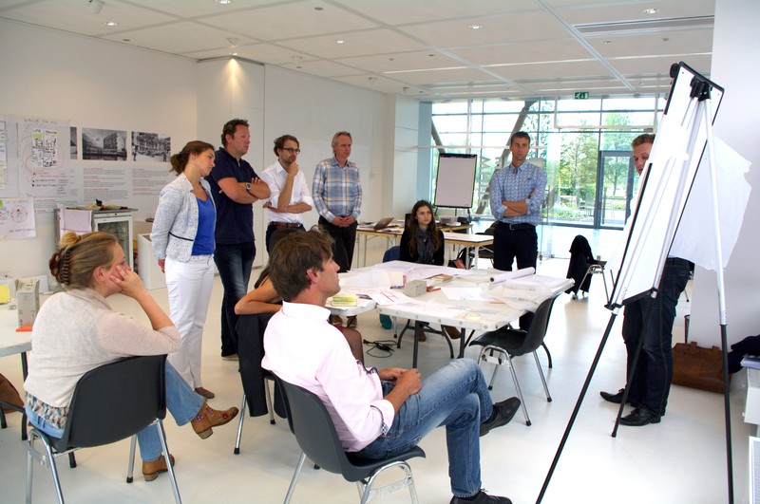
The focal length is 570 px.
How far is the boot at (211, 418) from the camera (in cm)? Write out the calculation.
Edge pixels: (197, 434), (235, 406)
True size ≈ 23.3 cm
Size in the image = √((235 - 197)² + (434 - 406)²) = 47 px
Depth = focal length × true size / size in the image = 570 × 23.3 / 47 = 282.6 cm
